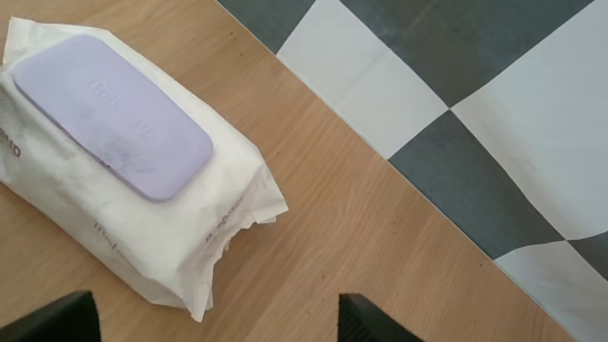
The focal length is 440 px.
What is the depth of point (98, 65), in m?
0.261
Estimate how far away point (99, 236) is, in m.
0.252
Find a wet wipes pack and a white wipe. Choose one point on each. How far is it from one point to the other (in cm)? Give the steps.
Wet wipes pack: pixel (79, 123), depth ≈ 23.8 cm
White wipe: pixel (164, 247), depth ≈ 24.7 cm
Offset across the image ≈ 8.2 cm
Depth offset = 24.7 − 23.8 = 0.9 cm
Total distance = √(offset across the image² + depth offset²) = √(8.2² + 0.9²) = 8.2 cm
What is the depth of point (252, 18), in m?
0.433
